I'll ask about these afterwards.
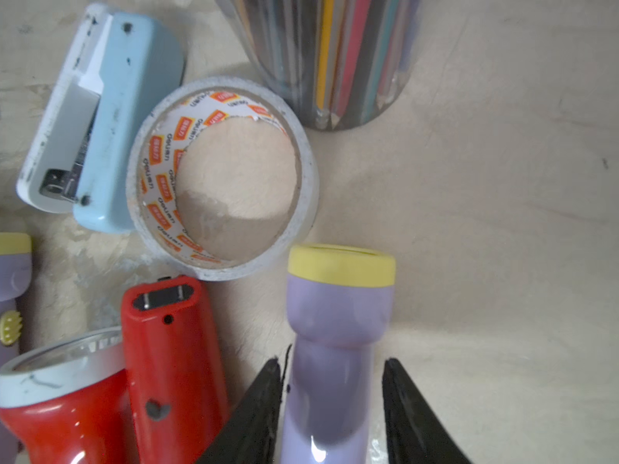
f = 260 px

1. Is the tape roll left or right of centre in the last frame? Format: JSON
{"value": "left"}
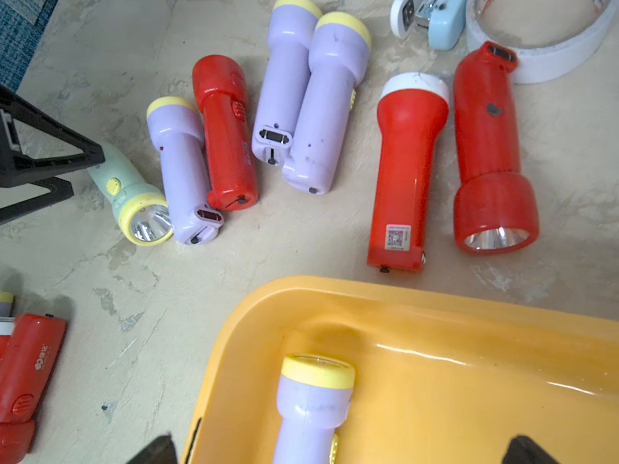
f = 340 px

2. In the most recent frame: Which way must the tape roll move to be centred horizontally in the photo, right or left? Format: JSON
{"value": "left"}
